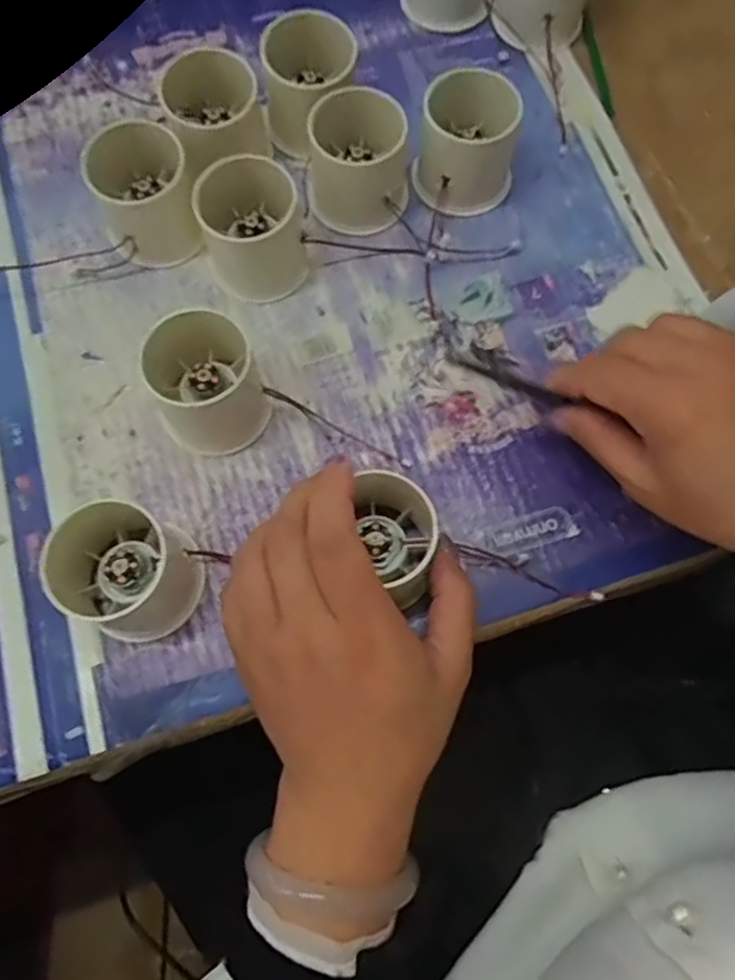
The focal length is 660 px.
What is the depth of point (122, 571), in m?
0.267
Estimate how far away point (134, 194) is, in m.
0.332
